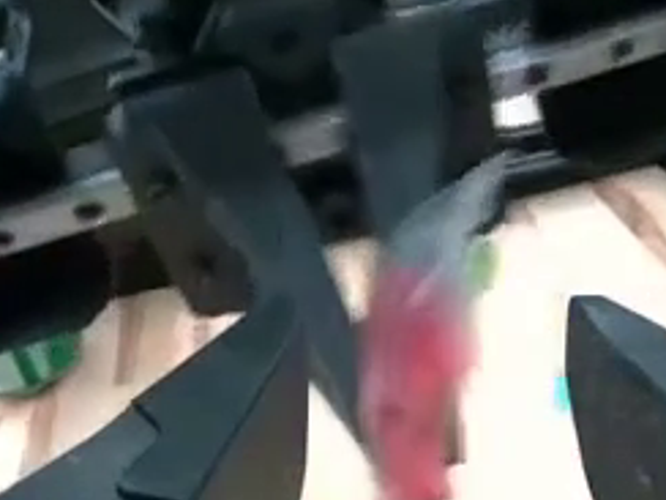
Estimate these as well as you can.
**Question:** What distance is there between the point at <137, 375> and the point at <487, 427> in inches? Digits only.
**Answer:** 7.7

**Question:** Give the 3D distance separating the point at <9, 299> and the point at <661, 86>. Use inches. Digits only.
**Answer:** 6.3

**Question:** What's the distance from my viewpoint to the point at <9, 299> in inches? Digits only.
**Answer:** 8.1

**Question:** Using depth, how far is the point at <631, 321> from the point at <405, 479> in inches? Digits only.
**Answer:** 1.9

